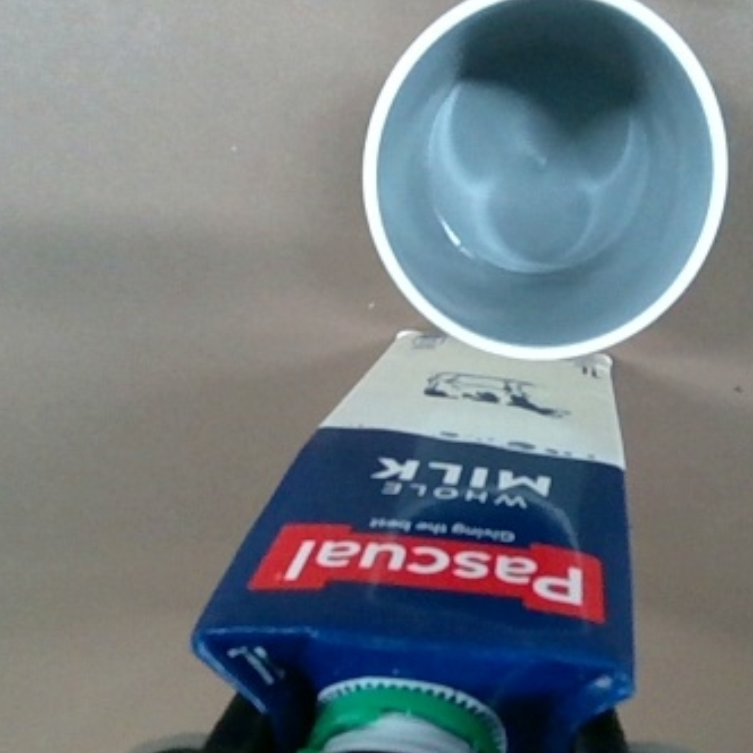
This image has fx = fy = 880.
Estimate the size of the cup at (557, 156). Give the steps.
Physical span: about 8.0 cm
Endpoints: (421, 312), (670, 27)
Apparent span = sqrt((670 - 421)^2 + (312 - 27)^2) = 378 px
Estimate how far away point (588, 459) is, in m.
0.196
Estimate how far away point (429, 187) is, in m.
0.275
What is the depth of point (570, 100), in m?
0.271
